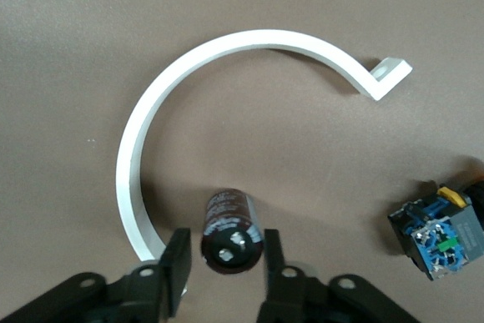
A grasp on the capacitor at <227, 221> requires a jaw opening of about 1.0 in.
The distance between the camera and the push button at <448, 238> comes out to 6.9 in.
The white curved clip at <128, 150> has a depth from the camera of 6.4 in.
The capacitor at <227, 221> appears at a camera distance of 5.7 in.
